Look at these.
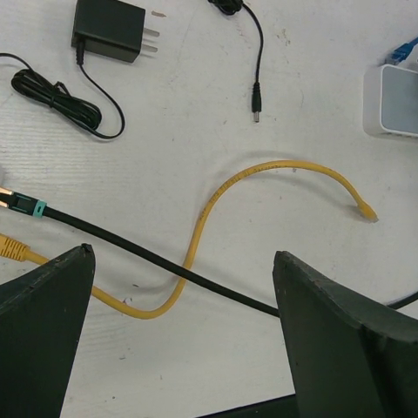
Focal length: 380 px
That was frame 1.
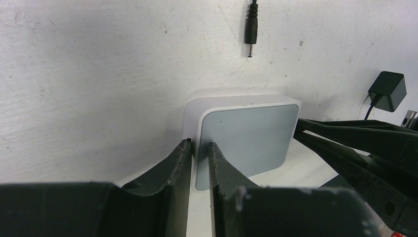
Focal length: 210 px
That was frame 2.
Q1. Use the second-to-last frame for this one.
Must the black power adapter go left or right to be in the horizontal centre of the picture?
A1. Right

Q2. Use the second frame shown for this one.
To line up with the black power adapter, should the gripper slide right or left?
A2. Right

